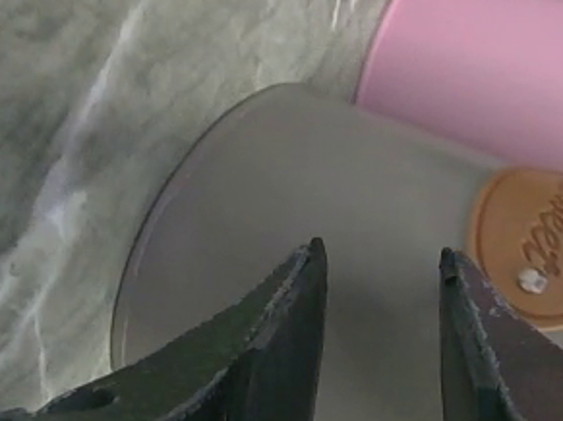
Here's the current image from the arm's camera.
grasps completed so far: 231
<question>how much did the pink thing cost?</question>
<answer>i can't tell what it cost from a photo.</answer>
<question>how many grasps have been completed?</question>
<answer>231 grasps have been completed so far.</answer>
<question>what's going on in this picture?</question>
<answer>two dark gripper fingers are over a smooth grey object with a round orange-brown badge, next to something pink on a grey marbled surface.</answer>
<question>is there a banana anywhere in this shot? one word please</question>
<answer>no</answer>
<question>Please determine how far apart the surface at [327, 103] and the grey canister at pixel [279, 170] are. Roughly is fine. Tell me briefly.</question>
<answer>Roughly 3cm in a straight line.</answer>
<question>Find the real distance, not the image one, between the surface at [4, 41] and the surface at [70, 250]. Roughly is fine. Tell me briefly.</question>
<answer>They're about 5cm apart.</answer>
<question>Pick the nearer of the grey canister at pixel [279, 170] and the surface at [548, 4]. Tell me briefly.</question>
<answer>the grey canister at pixel [279, 170]</answer>
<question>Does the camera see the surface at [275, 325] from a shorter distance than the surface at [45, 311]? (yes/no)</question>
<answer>yes</answer>
